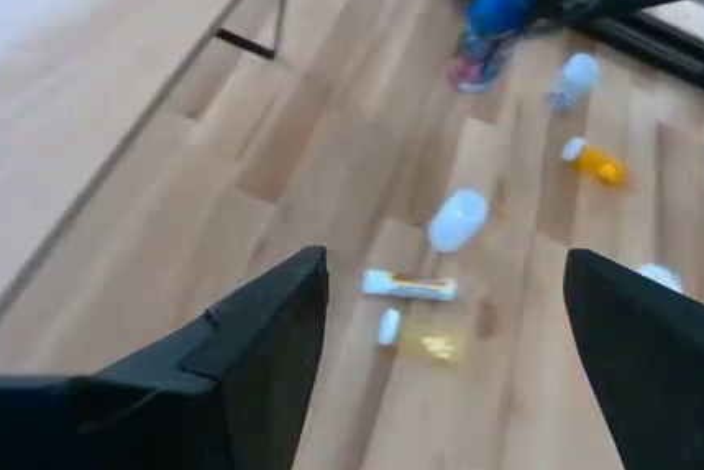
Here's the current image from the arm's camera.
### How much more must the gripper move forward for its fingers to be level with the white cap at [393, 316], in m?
0.247m

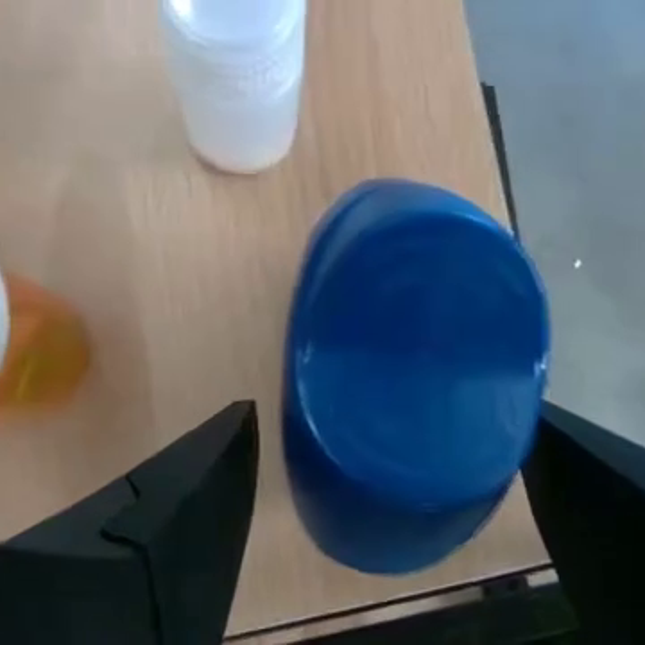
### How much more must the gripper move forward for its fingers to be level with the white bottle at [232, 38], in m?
0.033m

